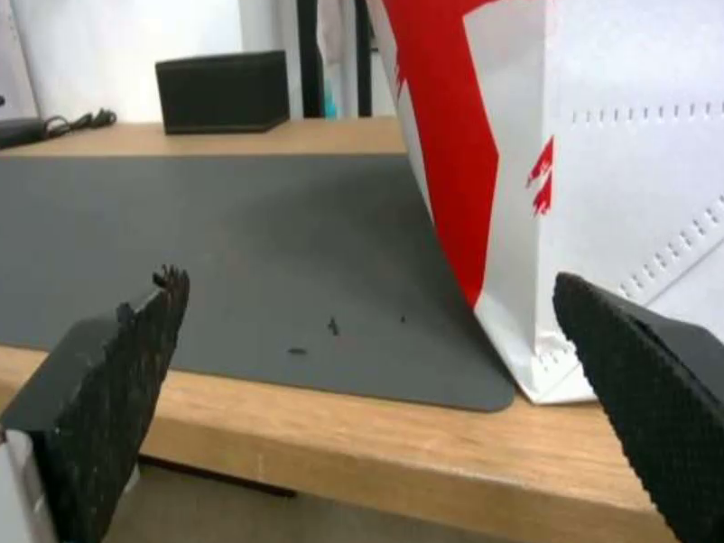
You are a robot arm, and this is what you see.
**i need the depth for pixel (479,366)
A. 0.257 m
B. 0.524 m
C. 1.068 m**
A. 0.257 m

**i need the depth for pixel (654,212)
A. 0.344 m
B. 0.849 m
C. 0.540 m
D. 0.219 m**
D. 0.219 m

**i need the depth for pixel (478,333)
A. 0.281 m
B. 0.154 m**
A. 0.281 m

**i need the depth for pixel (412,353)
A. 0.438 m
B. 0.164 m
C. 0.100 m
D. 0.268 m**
D. 0.268 m

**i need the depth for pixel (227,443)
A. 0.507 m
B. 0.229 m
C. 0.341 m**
B. 0.229 m

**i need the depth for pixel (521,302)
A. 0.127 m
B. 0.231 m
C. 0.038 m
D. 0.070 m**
B. 0.231 m

